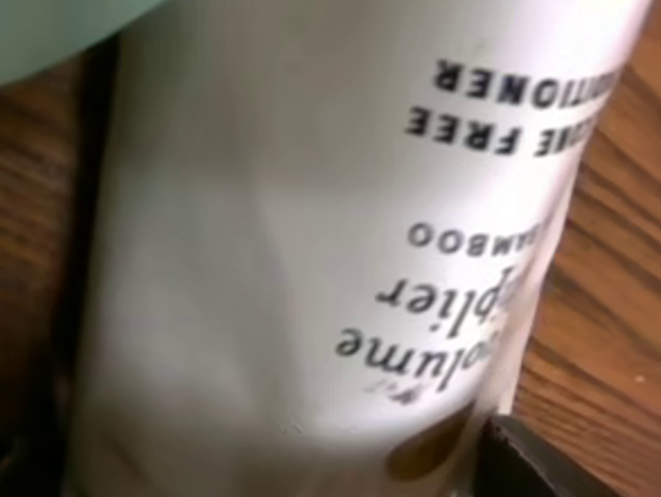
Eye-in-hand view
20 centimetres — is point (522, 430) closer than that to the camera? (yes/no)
Yes.
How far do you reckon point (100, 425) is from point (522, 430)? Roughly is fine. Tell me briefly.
About 5 centimetres apart.
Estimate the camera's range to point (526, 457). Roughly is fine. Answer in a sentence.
It's 8 centimetres away.
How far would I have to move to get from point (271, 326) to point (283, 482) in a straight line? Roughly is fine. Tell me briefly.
Straight line: 2 centimetres.
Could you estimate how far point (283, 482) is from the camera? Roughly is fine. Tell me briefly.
Approximately 8 centimetres.
